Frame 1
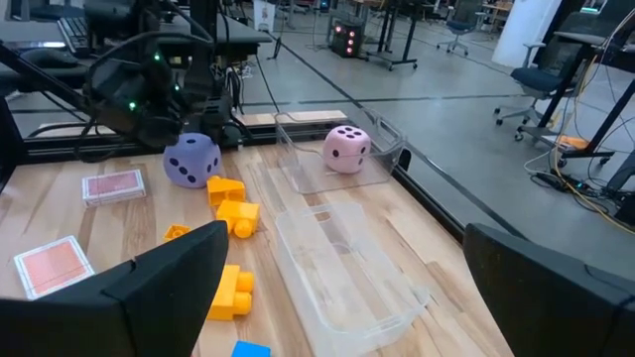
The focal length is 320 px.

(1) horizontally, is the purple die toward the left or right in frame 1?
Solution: Left.
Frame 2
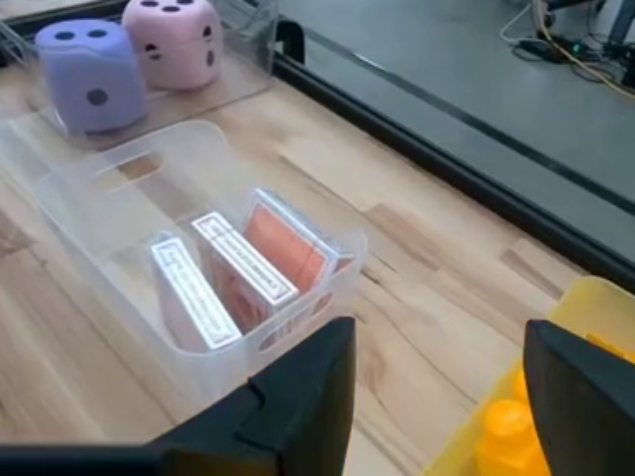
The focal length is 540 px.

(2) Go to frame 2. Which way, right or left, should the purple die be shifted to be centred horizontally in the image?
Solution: Right.
